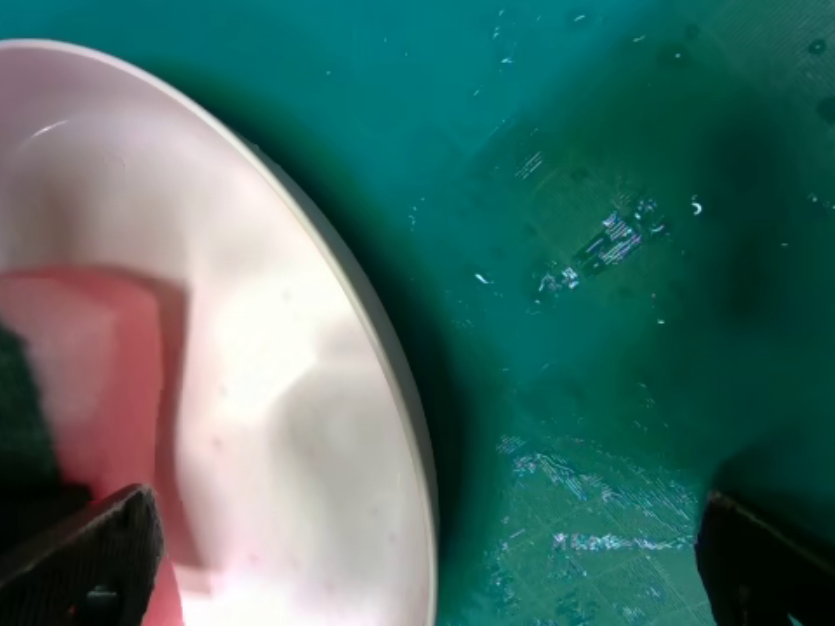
Reaching the white plate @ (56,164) means the fingers travel 9.5 cm to the left, 4.6 cm up and 7.2 cm forward.
